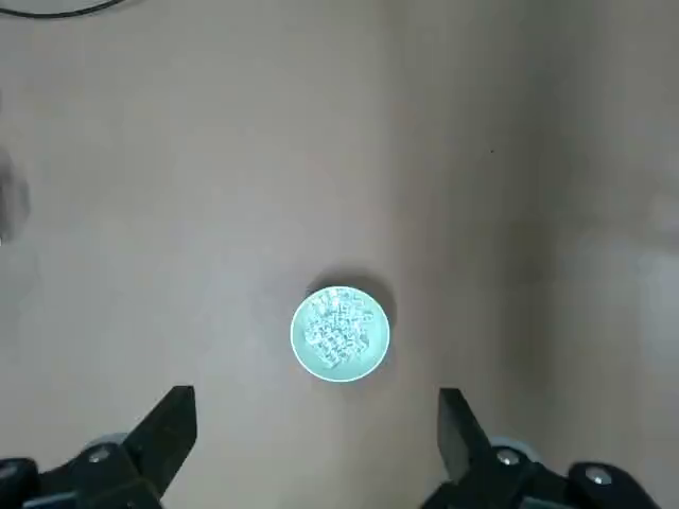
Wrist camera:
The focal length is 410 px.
**Camera-to-pale green bowl near (357, 368) range? Measure in m. A rough figure will do. Use a full sentence.**
The photo places the pale green bowl near (357, 368) at a depth of 0.58 m.

**The pale green bowl near (357, 368), left or right of the fingertips, and how much? Measure in m. A rough figure will do. Use a full sentence.**
The lateral offset of the pale green bowl near (357, 368) from the gripper fingertips is 0.02 m right.

